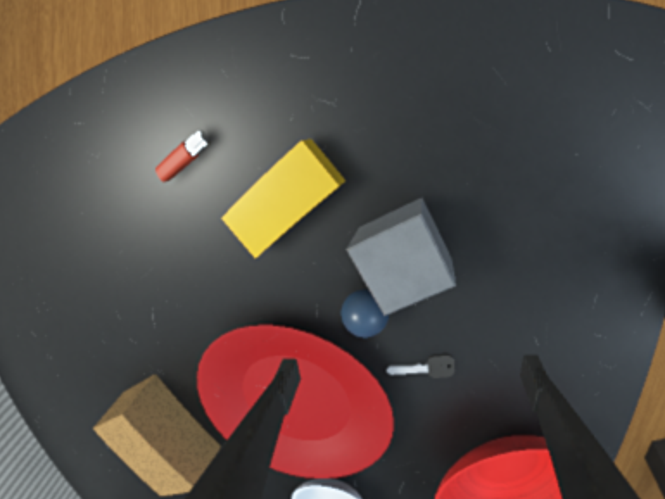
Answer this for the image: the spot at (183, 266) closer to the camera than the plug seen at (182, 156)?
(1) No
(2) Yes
(1)
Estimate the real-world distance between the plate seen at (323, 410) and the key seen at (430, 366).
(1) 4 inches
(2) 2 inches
(1)
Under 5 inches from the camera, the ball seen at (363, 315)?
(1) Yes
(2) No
(2)
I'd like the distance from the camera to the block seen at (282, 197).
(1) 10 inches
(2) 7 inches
(1)
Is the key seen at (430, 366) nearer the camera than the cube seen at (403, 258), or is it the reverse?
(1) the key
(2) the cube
(2)
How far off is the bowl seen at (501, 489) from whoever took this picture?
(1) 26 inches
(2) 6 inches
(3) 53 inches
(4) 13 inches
(4)
